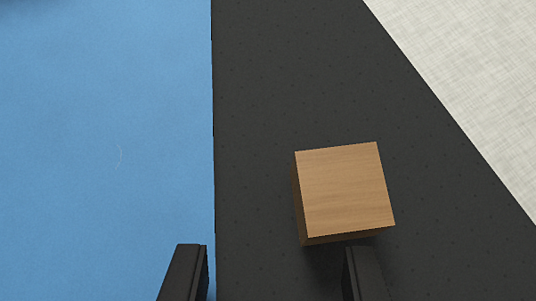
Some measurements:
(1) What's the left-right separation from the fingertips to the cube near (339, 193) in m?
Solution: right 0.021
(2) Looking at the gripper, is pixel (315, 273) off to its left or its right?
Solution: right
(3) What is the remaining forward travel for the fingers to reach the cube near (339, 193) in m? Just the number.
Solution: 0.009
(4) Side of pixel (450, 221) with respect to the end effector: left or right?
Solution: right
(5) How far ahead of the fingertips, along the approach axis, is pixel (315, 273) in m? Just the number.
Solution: 0.009
